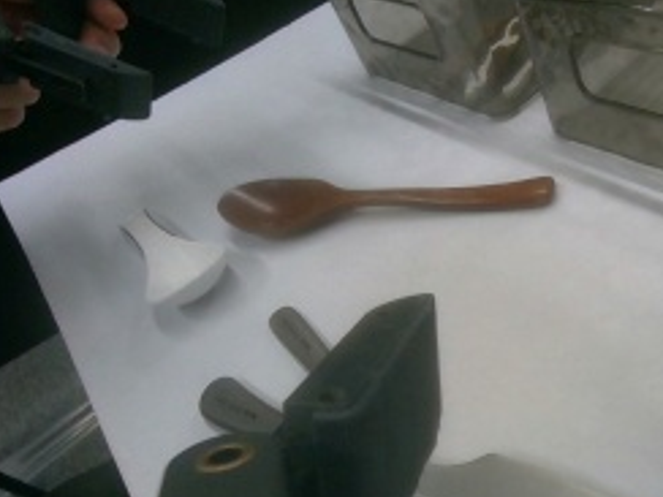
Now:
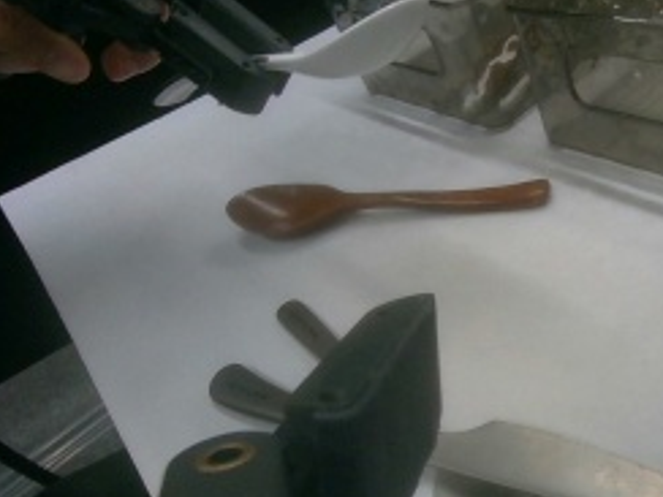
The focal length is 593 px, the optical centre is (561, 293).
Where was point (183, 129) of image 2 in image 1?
[179, 112]
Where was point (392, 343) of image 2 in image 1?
on the gripper
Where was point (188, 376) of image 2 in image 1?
[180, 388]
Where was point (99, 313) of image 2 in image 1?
[92, 316]
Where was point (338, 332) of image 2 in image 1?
[331, 342]
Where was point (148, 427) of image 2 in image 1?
[139, 443]
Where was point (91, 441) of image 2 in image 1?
hidden
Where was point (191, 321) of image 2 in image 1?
[183, 327]
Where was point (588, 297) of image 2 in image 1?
[593, 310]
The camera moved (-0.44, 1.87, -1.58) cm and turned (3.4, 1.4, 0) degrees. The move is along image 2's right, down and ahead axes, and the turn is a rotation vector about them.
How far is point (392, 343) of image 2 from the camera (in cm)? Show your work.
Match in image 1: it moves with the camera, so can't triangulate
Depth by eye ~ 8.0 cm
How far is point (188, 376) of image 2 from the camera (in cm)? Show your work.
Match in image 1: (180, 388)
Lens distortion: small
With the camera's turn undone = (180, 388) rotated by (-3.4, -1.4, 0) degrees = (155, 426)
Parallax in y = 426 - 376 = 50 px
Pixels from centre = 426 - 293 = 133 px
Depth = (focal length * move down - pixels from centre * move ahead) / parallax = (593 * 1.87 - 133 * (-1.58)) / 50 = (1108.91 - (-210.14)) / 50 = 1319.05 / 50 = 26.4 cm
